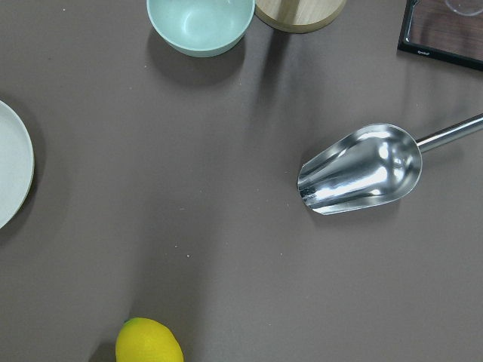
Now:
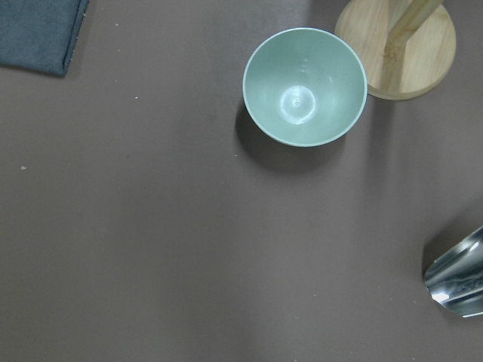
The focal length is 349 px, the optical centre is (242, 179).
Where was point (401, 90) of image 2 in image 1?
[295, 23]
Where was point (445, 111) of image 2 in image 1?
[334, 45]
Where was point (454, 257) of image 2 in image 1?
[323, 162]
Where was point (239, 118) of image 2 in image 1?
[151, 36]
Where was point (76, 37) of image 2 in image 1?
out of view
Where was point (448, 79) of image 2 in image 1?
[340, 19]
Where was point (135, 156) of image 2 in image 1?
[56, 60]
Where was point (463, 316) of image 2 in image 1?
[327, 216]
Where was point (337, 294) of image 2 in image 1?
[220, 191]
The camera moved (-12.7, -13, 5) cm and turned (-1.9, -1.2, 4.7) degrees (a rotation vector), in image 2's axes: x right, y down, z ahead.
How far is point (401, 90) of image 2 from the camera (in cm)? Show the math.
Same point in image 1: (295, 23)
Lens distortion: small
Corrected for the turn = (295, 23) rotated by (1.9, 1.2, -4.7) degrees = (290, 4)
Shift in x = 290 − 401 = -111 px
Pixels from centre = 290 − 242 = 48 px
Depth = (focal length × move right − pixels from centre × move ahead) / shift = (349 × (-12.7) − 48 × 5) / (-111) = (-4432.3 − 240) / (-111) = -4672.3 / (-111) = 42.1 cm
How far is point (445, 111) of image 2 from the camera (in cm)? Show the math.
Same point in image 1: (334, 45)
Lens distortion: small
Corrected for the turn = (334, 45) rotated by (1.9, 1.2, -4.7) degrees = (331, 23)
Shift in x = 331 − 445 = -114 px
Pixels from centre = 331 − 242 = 89 px
Depth = (focal length × move right − pixels from centre × move ahead) / shift = (349 × (-12.7) − 89 × 5) / (-114) = (-4432.3 − 445) / (-114) = -4877.3 / (-114) = 42.8 cm
